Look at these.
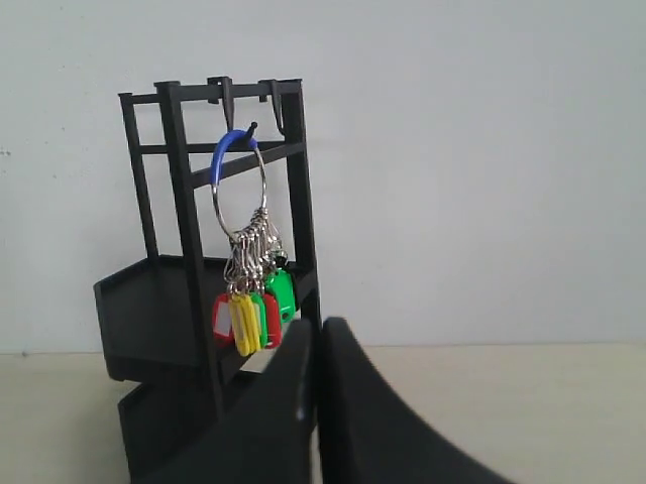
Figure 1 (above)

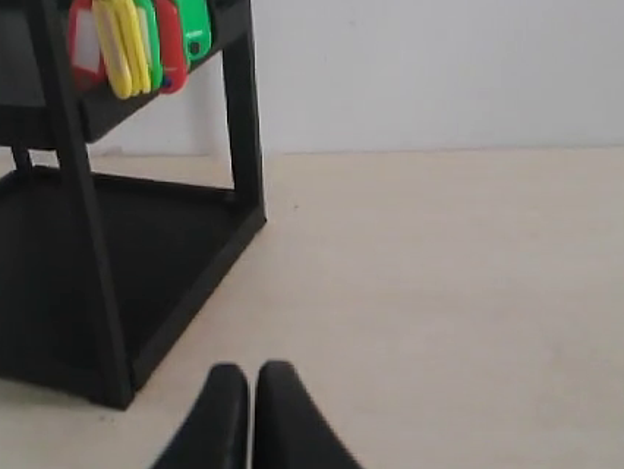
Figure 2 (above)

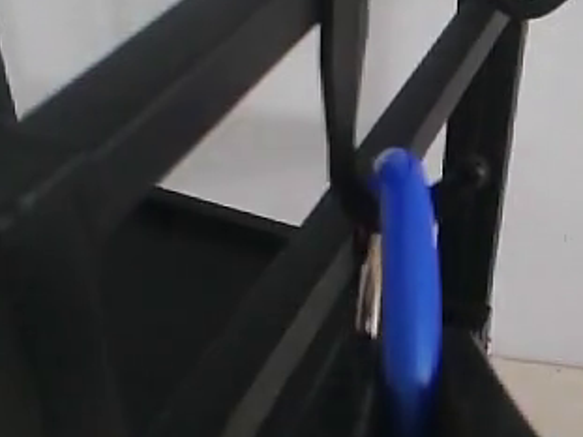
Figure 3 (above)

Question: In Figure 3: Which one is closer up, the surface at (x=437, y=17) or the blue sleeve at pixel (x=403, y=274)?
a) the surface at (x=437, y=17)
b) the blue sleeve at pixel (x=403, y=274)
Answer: b

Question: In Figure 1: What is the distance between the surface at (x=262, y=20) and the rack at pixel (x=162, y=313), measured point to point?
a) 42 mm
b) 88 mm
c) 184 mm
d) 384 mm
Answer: d

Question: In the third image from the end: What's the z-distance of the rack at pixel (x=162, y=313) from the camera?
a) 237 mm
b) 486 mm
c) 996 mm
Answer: b

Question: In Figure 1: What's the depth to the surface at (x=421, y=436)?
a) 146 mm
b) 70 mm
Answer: b

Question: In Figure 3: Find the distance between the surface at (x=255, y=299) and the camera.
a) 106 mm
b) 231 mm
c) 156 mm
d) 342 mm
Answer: c

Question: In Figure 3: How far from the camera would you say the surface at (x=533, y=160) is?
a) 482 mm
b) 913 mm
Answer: a

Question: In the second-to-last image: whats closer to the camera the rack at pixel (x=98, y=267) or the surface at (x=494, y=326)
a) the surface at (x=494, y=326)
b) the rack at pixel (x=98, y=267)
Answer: b

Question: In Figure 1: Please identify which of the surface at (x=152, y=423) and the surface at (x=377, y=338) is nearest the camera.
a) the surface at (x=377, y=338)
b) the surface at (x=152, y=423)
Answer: b

